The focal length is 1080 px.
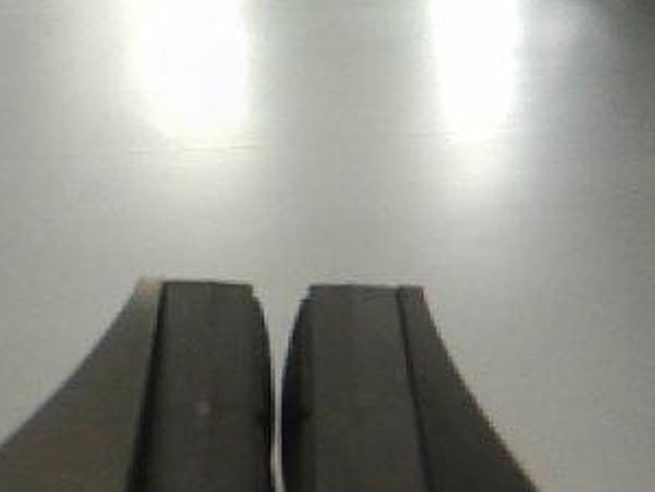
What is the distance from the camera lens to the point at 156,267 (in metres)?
1.887

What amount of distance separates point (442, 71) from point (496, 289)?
97.7 cm

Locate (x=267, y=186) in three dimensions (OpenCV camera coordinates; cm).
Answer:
(-12.0, -11.5, 214.5)

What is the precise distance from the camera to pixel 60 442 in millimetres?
90

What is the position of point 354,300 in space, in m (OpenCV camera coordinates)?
(0.003, 0.005, 0.110)

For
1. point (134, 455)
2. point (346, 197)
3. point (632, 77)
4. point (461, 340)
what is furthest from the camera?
point (632, 77)

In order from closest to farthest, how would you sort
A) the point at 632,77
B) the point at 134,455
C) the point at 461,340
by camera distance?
the point at 134,455
the point at 461,340
the point at 632,77

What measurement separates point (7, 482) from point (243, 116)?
94.24 inches

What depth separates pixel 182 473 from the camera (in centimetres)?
9.0

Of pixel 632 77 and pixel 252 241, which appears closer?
pixel 252 241

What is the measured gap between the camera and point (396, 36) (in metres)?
2.915

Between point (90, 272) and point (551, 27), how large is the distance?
1.616 metres

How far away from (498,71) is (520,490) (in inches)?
104.48

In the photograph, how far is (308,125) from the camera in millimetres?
2402

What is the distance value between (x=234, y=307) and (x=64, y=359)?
160.7cm

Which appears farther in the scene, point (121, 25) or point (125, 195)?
point (121, 25)

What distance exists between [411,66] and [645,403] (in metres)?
1.318

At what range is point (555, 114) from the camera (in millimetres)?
2445

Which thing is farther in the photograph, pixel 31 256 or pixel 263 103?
pixel 263 103

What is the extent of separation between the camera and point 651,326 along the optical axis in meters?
1.757

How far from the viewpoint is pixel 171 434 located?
94 millimetres

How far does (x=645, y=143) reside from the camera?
2315mm

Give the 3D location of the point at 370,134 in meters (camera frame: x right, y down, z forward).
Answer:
(0.092, -0.242, 2.367)
